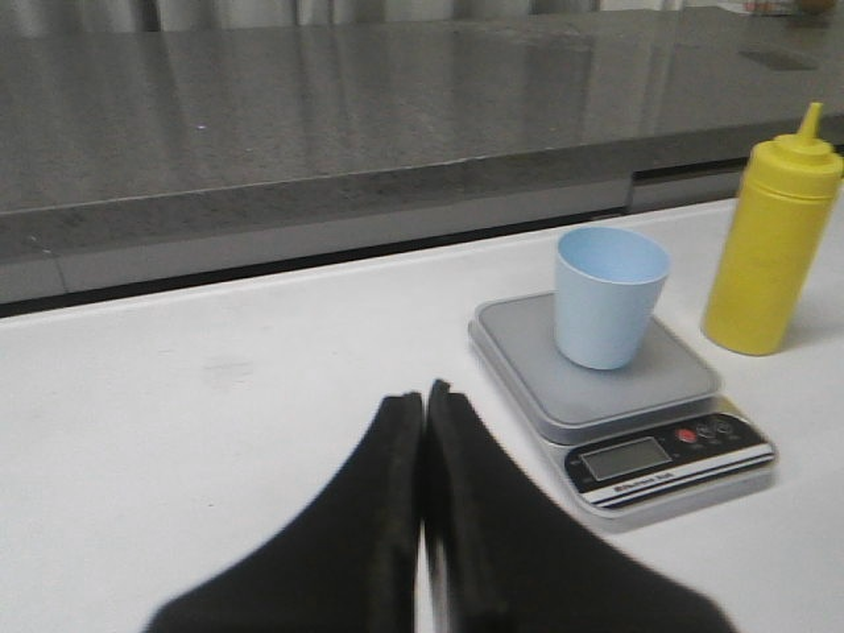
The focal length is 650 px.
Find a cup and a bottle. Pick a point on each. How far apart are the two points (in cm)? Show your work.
Cup: pixel (625, 271), depth ≈ 46.6 cm
Bottle: pixel (793, 174), depth ≈ 44.9 cm
Difference in the image plane ≈ 12.8 cm
Depth difference = 46.6 − 44.9 = 1.7 cm
Distance = √(difference in the image plane² + depth difference²) = √(12.8² + 1.7²) = 12.9 cm
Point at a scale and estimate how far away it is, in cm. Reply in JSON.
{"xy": [642, 438], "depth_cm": 43.2}
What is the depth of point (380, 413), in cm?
11.2
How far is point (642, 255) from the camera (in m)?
0.453
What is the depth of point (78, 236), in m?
0.544
